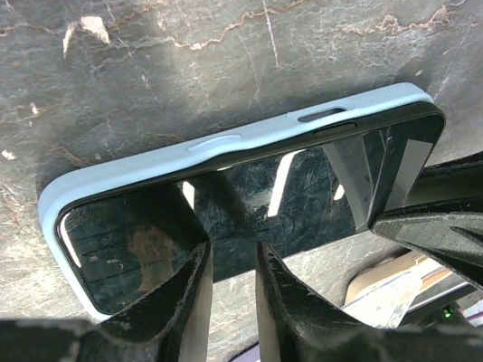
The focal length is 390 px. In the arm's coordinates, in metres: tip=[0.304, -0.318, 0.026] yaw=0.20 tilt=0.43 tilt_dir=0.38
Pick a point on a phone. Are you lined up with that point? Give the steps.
Phone: pixel (286, 181)
Spot straight below the gripper: (228, 241)
Offset right in the image ~ 0.023 m
Offset up in the image ~ 0.024 m
Image right, in the arm's axes = (cos(yaw), sin(yaw)) = (cos(0.20), sin(0.20)) = (0.980, 0.199)
Image up, in the arm's axes = (-sin(yaw), cos(yaw)) = (-0.199, 0.980)
Move = offset right * image right + offset up * image up = 0.023 * (0.980, 0.199) + 0.024 * (-0.199, 0.980) = (0.018, 0.028) m
Target = tip + move = (0.304, -0.318) + (0.018, 0.028) = (0.322, -0.290) m
Distance to move = sqrt(0.018**2 + 0.028**2) = 0.033 m
Lined up (within 0.02 m)? 0.033 >= 0.02, so no
